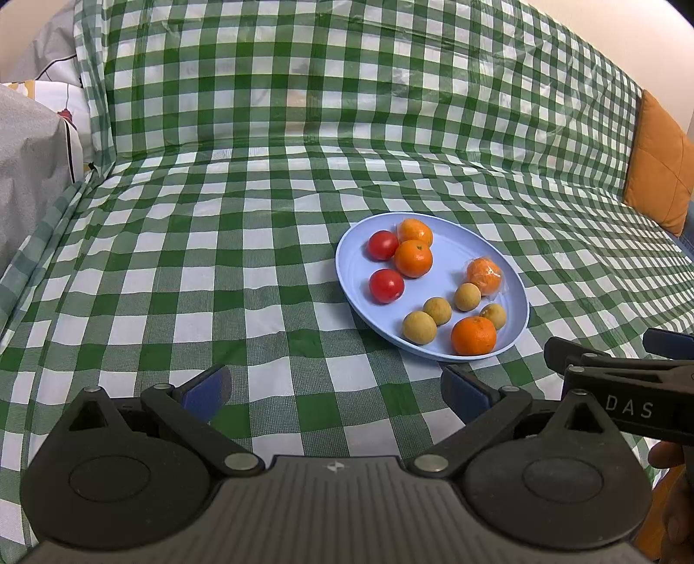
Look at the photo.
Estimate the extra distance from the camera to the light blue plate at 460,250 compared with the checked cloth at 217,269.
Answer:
61 mm
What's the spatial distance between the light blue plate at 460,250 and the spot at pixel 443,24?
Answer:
469 mm
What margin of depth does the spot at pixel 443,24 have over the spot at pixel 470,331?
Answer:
189 mm
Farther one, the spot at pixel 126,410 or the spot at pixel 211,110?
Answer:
the spot at pixel 211,110
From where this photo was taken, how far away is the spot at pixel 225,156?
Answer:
473 mm
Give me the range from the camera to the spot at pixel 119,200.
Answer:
354 mm
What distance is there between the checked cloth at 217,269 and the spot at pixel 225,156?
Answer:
271 mm
